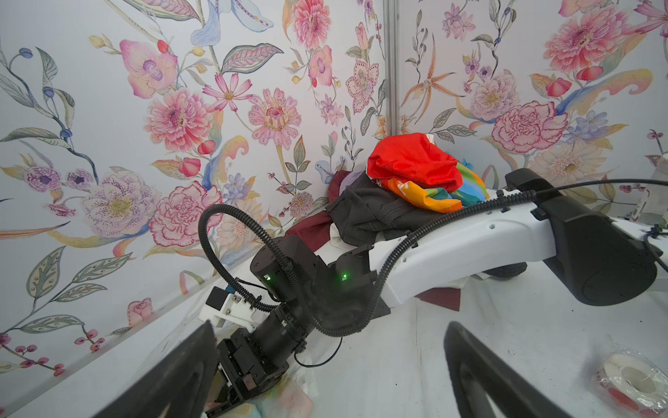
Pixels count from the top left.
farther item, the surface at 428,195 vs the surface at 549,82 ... surface at 549,82
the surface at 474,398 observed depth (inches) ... 3.1
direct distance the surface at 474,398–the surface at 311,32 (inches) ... 28.8
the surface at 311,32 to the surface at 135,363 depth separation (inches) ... 7.6
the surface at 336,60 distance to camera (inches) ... 27.3
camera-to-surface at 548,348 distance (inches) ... 13.4
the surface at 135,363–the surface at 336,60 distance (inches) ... 31.9
